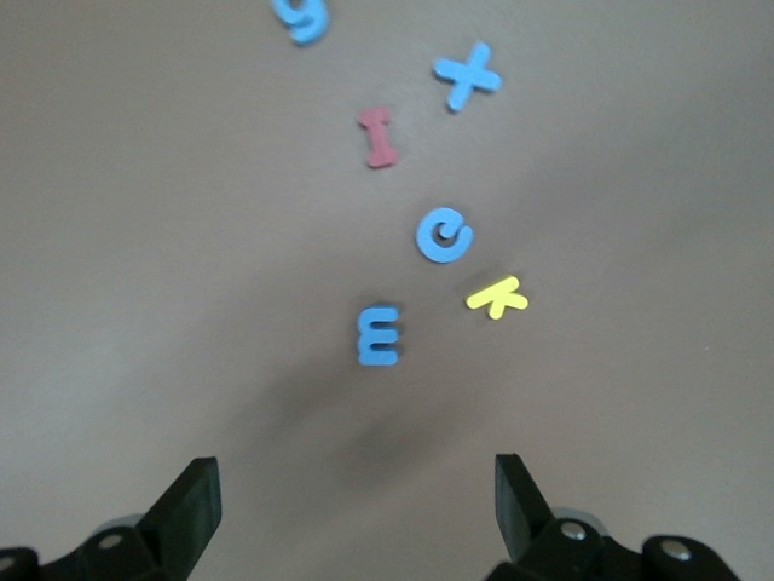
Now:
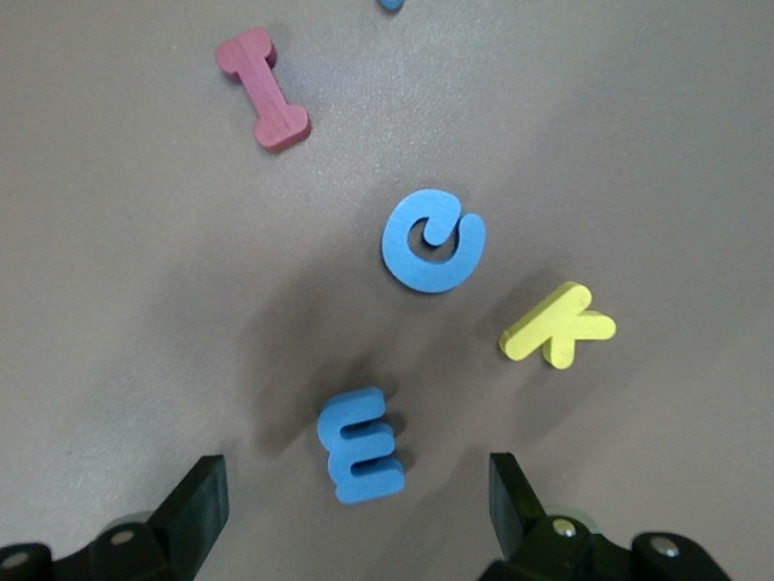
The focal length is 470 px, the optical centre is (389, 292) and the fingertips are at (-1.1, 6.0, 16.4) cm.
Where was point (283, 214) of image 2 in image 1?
[369, 202]
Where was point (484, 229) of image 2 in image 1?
[472, 235]
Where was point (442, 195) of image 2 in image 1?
[454, 212]
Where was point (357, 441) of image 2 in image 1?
[377, 331]
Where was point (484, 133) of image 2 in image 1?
[483, 185]
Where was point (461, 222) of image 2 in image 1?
[461, 229]
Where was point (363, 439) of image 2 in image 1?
[381, 331]
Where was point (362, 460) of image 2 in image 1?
[377, 342]
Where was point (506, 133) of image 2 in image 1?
[495, 188]
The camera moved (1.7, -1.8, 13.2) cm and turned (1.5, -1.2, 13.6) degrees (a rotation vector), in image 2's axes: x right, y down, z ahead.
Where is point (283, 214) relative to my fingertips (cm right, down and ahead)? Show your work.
Match in image 1: (369, 202)
Lens distortion: small
With the camera's turn undone = (369, 202) rotated by (-1.5, 1.2, -13.6) degrees = (360, 221)
Disparity in x = 360 - 283 = 77 px
Pixels from centre = 360 - 389 = -29 px
Depth = (focal length * move right - pixels from centre * move ahead) / disparity = (470 * 1.7 - (-29) * 13.2) / 77 = (799 - (-382.8)) / 77 = 1181.8 / 77 = 15.3 cm
Right of the camera = (x - centre x) * depth / focal length = (283 - 389) * 15.3 / 470 = -3.5 cm
Down from the camera = (y - centre y) * depth / focal length = (214 - 292) * 15.3 / 470 = -2.5 cm
From the fingertips = (right, down, depth) - fingertips = (-3.5, -2.5, 15.3) - (-1.1, 6.0, 16.4) = (-2.4, -8.5, -1.1) cm
Would the fingertips close on that exact spot? no
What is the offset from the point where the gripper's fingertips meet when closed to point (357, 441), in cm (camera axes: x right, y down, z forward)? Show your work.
Match in image 1: (377, 331)
Lens distortion: small
With the camera's turn undone = (377, 331) rotated by (-1.5, 1.2, -13.6) degrees = (398, 344)
Disparity in y = 344 - 441 = -97 px
Pixels from centre = 344 - 292 = 52 px
Depth = (focal length * move down - pixels from centre * move ahead) / disparity = (470 * (-1.8) - 52 * 13.2) / (-97) = (-846 - 686.4) / (-97) = -1532.4 / (-97) = 15.8 cm
Right of the camera = (x - centre x) * depth / focal length = (357 - 389) * 15.8 / 470 = -1.1 cm
Down from the camera = (y - centre y) * depth / focal length = (441 - 292) * 15.8 / 470 = 5.0 cm
From the fingertips = (right, down, depth) - fingertips = (-1.1, 5.0, 15.8) - (-1.1, 6.0, 16.4) = (0.0, -1.0, -0.6) cm
Would the fingertips close on that exact spot? maybe
